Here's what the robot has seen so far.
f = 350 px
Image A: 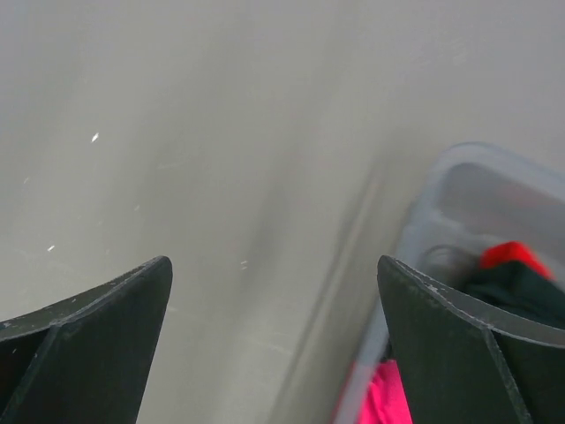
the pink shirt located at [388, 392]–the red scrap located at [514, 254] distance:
16.0cm
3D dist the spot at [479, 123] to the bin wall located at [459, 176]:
11.7cm
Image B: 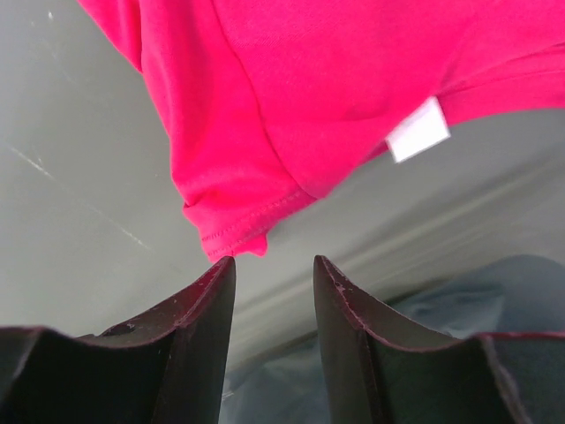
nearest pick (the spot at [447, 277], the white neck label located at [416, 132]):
the white neck label located at [416, 132]
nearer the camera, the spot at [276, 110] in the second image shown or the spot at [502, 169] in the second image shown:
the spot at [276, 110] in the second image shown
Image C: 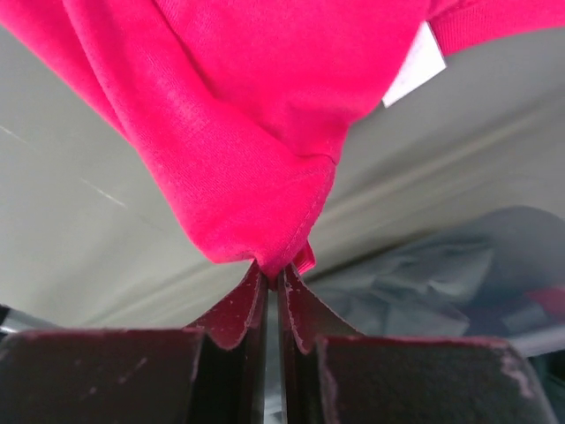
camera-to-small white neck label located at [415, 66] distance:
13.2cm
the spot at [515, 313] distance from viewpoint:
22.4cm
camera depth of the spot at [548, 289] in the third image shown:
23.4cm
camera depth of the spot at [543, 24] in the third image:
12.5cm
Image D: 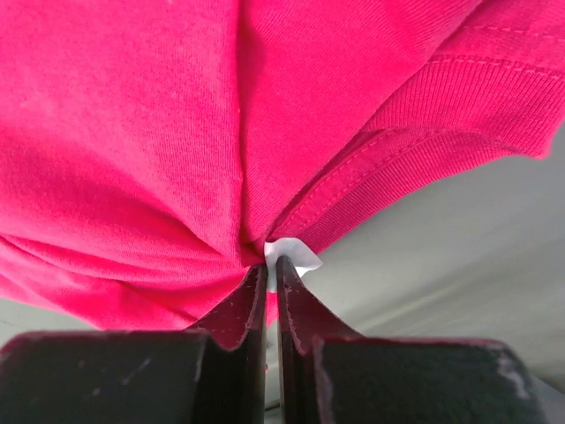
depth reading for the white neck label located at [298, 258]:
14.1cm
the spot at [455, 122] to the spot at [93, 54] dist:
9.8cm
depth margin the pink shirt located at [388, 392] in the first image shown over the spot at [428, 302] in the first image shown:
16.5cm
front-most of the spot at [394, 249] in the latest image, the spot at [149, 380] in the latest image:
the spot at [149, 380] in the latest image
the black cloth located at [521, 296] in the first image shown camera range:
27.5cm
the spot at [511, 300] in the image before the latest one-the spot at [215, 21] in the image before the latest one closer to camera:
the spot at [215, 21] in the image before the latest one
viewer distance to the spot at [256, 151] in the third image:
12.6cm
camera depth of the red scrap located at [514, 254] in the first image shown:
29.5cm
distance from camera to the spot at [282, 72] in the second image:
13.5cm
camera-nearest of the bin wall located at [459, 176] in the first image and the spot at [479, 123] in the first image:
the bin wall located at [459, 176] in the first image
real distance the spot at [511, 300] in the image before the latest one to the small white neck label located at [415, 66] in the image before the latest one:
18.7cm
